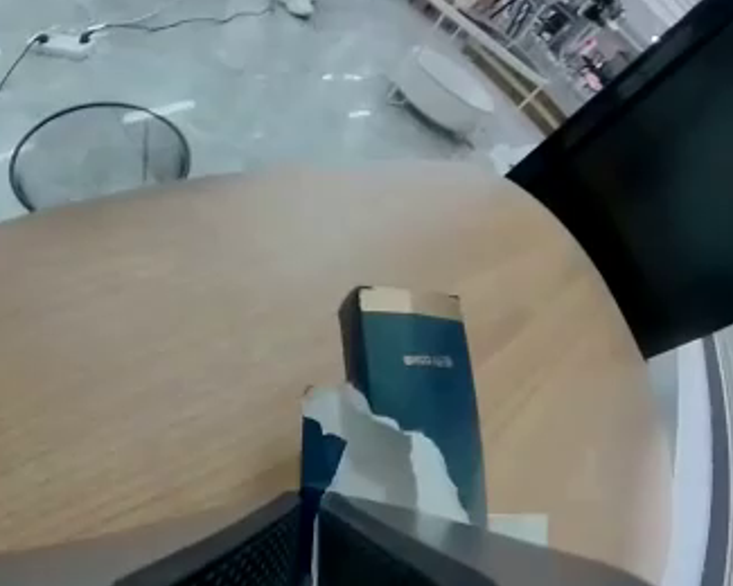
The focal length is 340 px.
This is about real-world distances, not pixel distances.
direct distance the spot at (294, 181)–the spot at (64, 57) - 46.2 inches
depth order the spot at (337, 215) vs the torn blue-and-white wrapper near (373, 445) - farther - the spot at (337, 215)
estimated depth of the spot at (294, 181) - 8.2 inches
camera proximity the spot at (235, 305) vs the spot at (84, 438) - the spot at (84, 438)
farther from camera (the spot at (5, 262) vs the spot at (64, 57)) - the spot at (64, 57)
distance from camera to the spot at (188, 127) - 31.3 inches
Euclidean distance the spot at (188, 127) to the torn blue-and-white wrapper near (373, 445) - 37.9 inches
